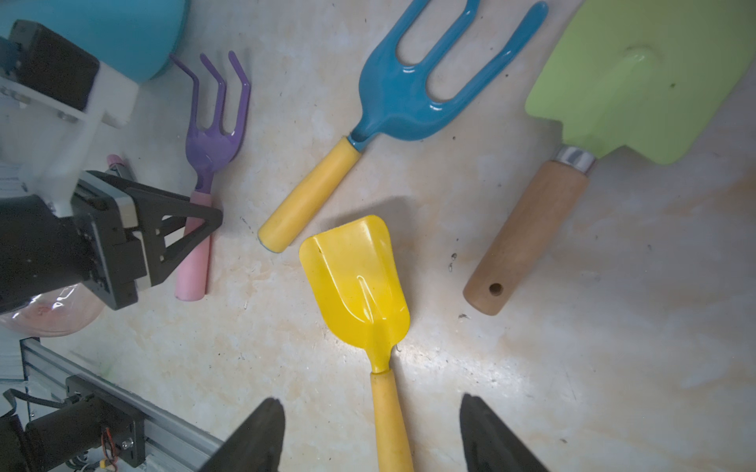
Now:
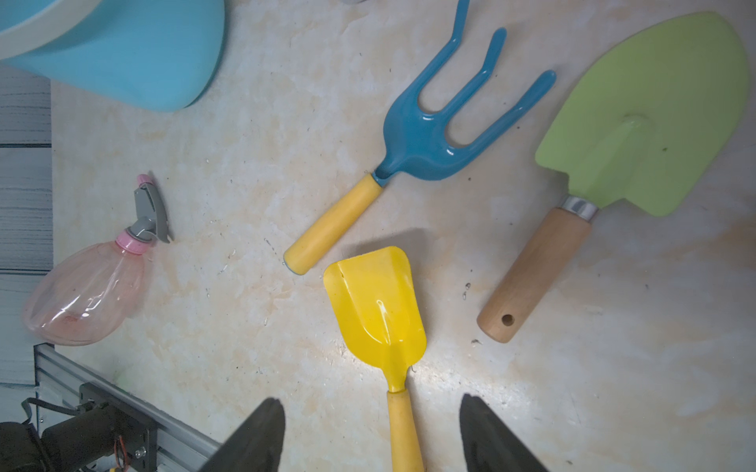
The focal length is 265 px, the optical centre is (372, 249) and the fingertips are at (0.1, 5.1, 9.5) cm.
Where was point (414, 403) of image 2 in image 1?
[399, 385]
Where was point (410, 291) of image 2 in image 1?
[391, 264]
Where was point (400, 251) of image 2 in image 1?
[380, 220]
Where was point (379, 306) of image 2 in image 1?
[360, 283]
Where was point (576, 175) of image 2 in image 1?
[571, 122]
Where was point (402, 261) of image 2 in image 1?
[382, 232]
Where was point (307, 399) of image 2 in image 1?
[290, 383]
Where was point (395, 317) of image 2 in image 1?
[377, 293]
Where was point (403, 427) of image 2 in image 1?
[387, 409]
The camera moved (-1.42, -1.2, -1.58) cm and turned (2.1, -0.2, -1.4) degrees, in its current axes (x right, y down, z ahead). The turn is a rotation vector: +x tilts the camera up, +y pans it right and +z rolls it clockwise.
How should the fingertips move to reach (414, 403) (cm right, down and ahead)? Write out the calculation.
Same point in image 1: (399, 385)
Lens distortion: small
Without the rotation = (399, 385) rotated by (-2.1, 0.2, 1.4) degrees = (397, 398)
Shift in x = 397 - 414 = -17 px
Pixels from centre = 397 - 372 = 25 px
Depth = (focal length × move right - pixels from centre × move ahead) / shift = (265 × (-1.42) - 25 × (-1.58)) / (-17) = (-376.3 - (-39.5)) / (-17) = -336.8 / (-17) = 19.8 cm
Right of the camera ≈ 3.1 cm
Down from the camera ≈ 10.8 cm
From the fingertips = (right, down, depth) - fingertips = (3.1, 10.8, 19.8) - (0.1, 5.1, 9.5) = (3.0, 5.7, 10.3) cm
Between the fingers? no
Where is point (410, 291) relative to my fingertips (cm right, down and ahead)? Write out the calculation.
Same point in image 1: (391, 264)
Lens distortion: small
Without the rotation = (391, 264) rotated by (-2.1, 0.2, 1.4) degrees = (391, 274)
Shift in x = 391 - 410 = -19 px
Pixels from centre = 391 - 372 = 19 px
Depth = (focal length × move right - pixels from centre × move ahead) / shift = (265 × (-1.42) - 19 × (-1.58)) / (-19) = (-376.3 - (-30.02)) / (-19) = -346.28 / (-19) = 18.2 cm
Right of the camera ≈ 2.6 cm
Down from the camera ≈ 2.7 cm
From the fingertips = (right, down, depth) - fingertips = (2.6, 2.7, 18.2) - (0.1, 5.1, 9.5) = (2.5, -2.4, 8.7) cm
Between the fingers? no
